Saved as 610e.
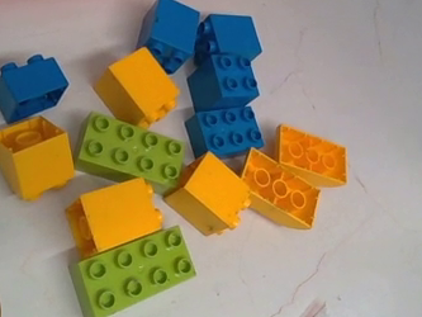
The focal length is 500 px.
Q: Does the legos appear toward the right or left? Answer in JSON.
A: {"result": "left"}
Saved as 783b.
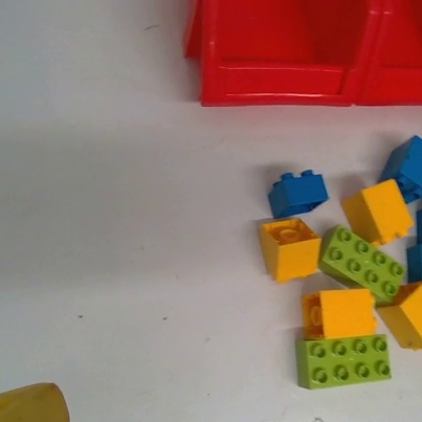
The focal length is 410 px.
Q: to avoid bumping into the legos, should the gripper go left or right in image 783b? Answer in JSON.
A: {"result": "left"}
